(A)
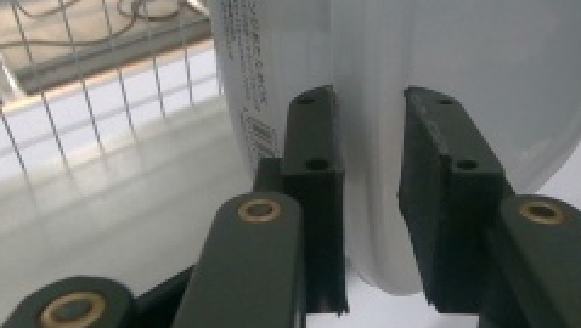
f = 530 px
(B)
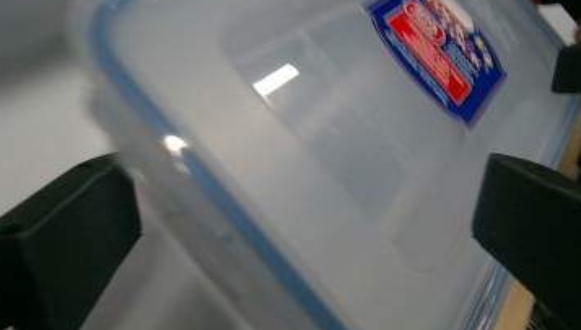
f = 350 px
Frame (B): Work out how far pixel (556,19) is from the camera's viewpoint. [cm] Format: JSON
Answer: {"estimate_cm": 38.6}
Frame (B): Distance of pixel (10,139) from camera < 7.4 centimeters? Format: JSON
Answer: {"estimate": false}
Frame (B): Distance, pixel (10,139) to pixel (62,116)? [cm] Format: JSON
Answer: {"estimate_cm": 1.8}
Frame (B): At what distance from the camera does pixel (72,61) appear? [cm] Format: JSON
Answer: {"estimate_cm": 13.8}
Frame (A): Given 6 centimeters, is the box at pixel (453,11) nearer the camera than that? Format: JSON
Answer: {"estimate": false}
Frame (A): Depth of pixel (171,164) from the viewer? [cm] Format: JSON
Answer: {"estimate_cm": 37.4}
